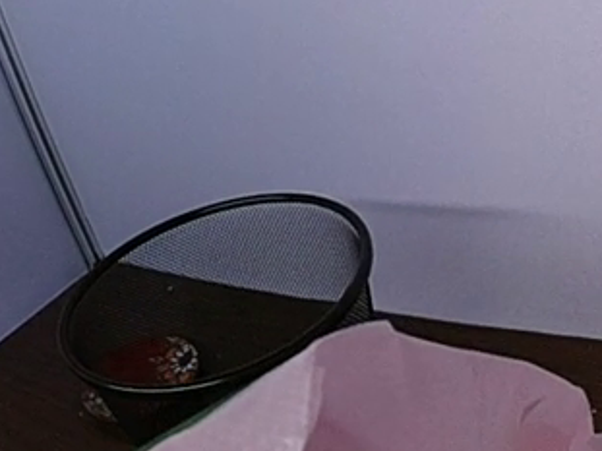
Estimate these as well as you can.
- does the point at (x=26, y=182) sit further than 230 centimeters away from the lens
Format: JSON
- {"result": false}
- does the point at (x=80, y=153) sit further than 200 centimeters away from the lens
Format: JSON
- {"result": false}
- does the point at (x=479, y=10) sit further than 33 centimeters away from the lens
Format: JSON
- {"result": true}
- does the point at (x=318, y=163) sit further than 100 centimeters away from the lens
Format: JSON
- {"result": false}
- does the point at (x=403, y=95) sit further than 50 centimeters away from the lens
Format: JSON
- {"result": true}
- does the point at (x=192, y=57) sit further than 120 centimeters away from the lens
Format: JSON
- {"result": false}
